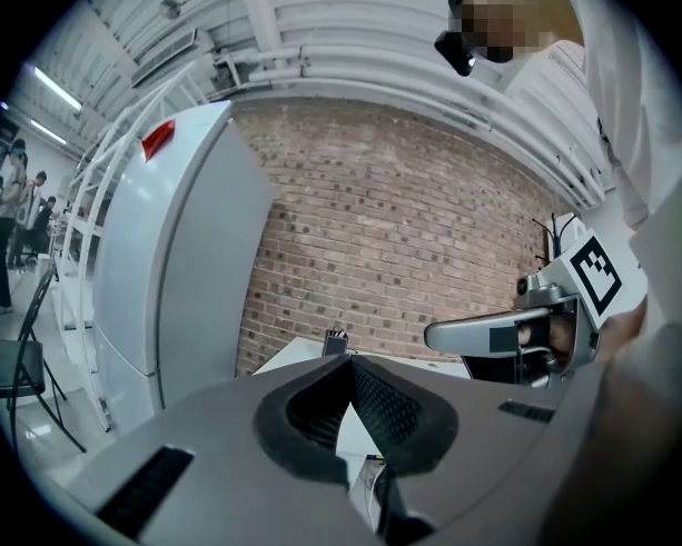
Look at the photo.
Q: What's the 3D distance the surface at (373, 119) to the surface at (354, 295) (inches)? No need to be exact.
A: 50 inches
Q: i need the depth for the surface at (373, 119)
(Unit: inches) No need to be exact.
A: 39 inches
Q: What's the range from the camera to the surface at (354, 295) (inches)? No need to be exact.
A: 35 inches
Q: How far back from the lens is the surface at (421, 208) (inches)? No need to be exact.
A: 36 inches
